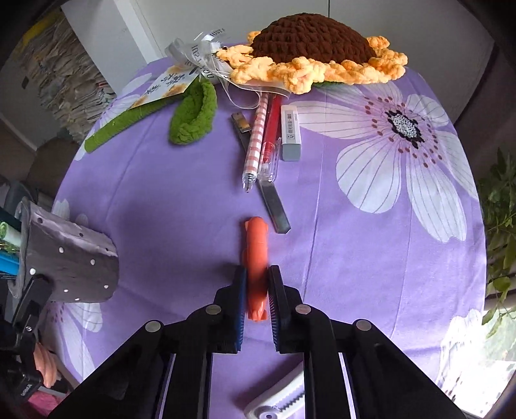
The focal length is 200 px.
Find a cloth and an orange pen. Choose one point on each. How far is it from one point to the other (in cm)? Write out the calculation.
Cloth: pixel (355, 274), depth ≈ 12.1 cm
Orange pen: pixel (256, 245), depth ≈ 12.8 cm
Difference in the image plane ≈ 7.1 cm
Depth difference = 12.8 - 12.1 = 0.7 cm
Distance = √(difference in the image plane² + depth difference²) = √(7.1² + 0.7²) = 7.1 cm
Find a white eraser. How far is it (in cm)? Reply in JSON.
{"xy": [291, 132], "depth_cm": 15.5}
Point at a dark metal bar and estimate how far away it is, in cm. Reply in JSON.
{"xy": [274, 203], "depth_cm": 14.4}
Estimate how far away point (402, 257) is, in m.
0.119
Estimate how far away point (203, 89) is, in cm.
15.6
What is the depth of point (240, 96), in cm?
18.5
